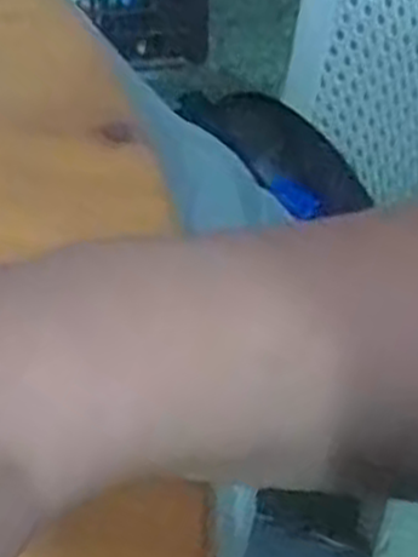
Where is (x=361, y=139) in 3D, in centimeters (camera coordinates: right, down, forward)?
(13.8, -12.5, 90.6)

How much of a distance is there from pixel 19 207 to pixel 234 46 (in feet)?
3.730

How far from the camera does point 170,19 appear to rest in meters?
1.538

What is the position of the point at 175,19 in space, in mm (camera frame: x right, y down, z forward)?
(-55, -403, 1547)

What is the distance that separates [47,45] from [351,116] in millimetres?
415

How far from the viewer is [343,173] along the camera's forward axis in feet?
3.043

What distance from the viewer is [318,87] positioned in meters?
0.914

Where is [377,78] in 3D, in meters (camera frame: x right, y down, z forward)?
(0.145, -0.173, 0.872)

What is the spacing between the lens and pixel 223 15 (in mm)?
1529

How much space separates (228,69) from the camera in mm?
1606

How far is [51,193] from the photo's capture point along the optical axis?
490 millimetres

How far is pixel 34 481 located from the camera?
0.616 ft

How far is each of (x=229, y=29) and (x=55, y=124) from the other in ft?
3.534

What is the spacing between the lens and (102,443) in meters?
0.199

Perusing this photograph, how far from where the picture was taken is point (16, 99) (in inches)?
20.59
